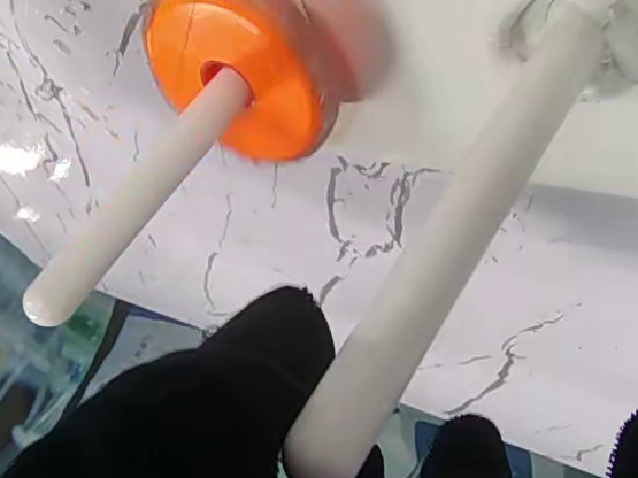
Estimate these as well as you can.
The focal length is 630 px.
Q1. Is pixel (371,132) nearer the camera than pixel (612,357) is? Write 1 for yes and 0 for no.
A1. 1

Q2. How far back from the lens is pixel (494,277)? Use centimeters. A rough figure will do.
A2. I'd say 21 cm.

Q3. Now find how far pixel (500,137) is from pixel (270,432). Use centimeters. A rough figure will do.
A3. Straight line: 6 cm.

Q4. What's the range from the camera to pixel (481,95)? Use centimeters. A rough figure will do.
A4. Pixel (481,95) sits about 14 cm away.

Q5. Tell me the distance from the viewpoint to pixel (220,160). Use centimeters. A rough figure will do.
A5. 26 cm.

Q6. Now find how far pixel (481,95) is from pixel (612,357). Use centimeters. A rough figure will do.
A6. Straight line: 11 cm.

Q7. Tell me the distance from the viewpoint to pixel (500,137). Use centimeters. A rough figure will do.
A7. Estimated at 10 cm.

Q8. How far apart, point to point, are pixel (371,132) and pixel (494,277)? Use centimeters. A rough figure will do.
A8. 7 cm or so.

